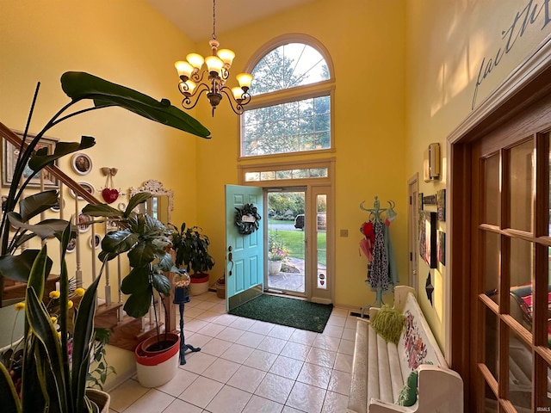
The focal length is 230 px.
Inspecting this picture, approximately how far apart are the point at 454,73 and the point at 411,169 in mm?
1624

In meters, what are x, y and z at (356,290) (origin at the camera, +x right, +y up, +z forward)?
(1.28, -1.32, 3.66)

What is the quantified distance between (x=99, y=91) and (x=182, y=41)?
4.81 meters

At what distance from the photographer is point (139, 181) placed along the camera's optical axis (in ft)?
12.3

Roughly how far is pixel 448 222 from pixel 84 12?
4.70 meters

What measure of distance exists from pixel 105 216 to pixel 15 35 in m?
2.73

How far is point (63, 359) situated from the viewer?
2.63ft

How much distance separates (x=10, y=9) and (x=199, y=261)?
12.1 ft

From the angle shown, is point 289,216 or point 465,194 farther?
point 289,216

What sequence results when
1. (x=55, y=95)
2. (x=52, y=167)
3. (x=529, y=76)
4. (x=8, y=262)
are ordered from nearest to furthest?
(x=529, y=76)
(x=8, y=262)
(x=52, y=167)
(x=55, y=95)

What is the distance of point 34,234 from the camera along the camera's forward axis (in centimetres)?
95

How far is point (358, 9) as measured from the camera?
11.8 ft

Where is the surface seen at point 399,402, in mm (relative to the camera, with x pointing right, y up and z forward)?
(750, -1180, 1405)

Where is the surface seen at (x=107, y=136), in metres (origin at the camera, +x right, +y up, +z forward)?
(-2.39, 1.00, 3.31)

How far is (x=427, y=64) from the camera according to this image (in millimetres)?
2014

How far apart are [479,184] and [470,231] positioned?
0.86ft

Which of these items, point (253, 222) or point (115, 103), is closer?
point (115, 103)

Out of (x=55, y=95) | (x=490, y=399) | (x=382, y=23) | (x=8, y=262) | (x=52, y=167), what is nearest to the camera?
(x=8, y=262)

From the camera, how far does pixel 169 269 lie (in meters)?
1.84

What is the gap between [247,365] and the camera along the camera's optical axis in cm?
241

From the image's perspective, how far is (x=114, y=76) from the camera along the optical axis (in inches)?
134

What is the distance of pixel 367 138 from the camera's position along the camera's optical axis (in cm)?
359

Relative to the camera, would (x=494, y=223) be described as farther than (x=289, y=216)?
No
